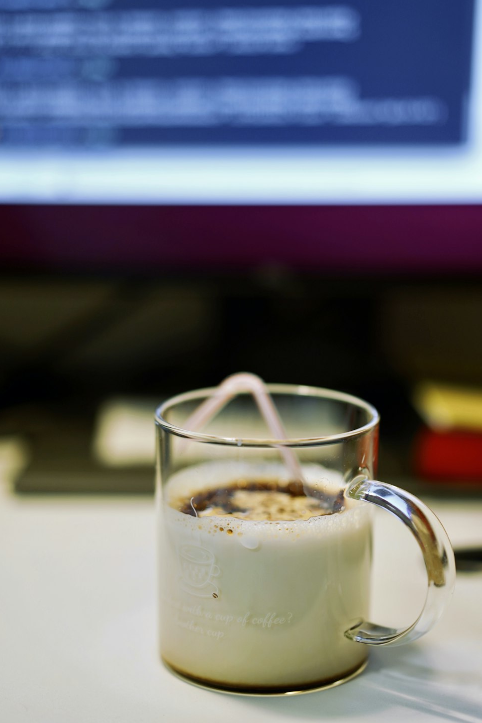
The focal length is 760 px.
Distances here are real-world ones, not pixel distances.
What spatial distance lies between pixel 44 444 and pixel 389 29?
0.35 meters

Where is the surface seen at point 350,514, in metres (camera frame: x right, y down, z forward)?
(0.04, 0.05, 0.27)

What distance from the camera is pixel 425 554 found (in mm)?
252

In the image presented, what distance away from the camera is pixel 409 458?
0.49m

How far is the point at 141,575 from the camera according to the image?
36 cm

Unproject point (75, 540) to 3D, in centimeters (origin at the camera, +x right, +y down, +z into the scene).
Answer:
(-9, 9, 39)

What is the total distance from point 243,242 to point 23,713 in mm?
333

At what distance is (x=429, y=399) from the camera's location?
484 mm

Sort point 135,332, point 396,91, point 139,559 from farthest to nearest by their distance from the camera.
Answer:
point 135,332 > point 396,91 > point 139,559

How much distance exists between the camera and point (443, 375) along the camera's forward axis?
1.76 feet

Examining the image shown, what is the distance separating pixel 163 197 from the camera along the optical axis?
50 centimetres

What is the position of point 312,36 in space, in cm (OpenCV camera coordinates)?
(4, -20, 47)

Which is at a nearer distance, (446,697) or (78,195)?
(446,697)

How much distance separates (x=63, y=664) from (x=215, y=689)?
60 mm

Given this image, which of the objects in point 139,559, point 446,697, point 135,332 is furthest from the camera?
point 135,332

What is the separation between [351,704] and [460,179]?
34 centimetres

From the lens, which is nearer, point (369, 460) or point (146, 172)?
point (369, 460)

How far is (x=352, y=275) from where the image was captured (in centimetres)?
51

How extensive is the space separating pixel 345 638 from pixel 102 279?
32cm

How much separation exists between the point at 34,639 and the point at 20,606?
1.1 inches

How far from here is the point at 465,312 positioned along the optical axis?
0.65m

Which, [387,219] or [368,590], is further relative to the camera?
[387,219]

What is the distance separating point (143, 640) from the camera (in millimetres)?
302
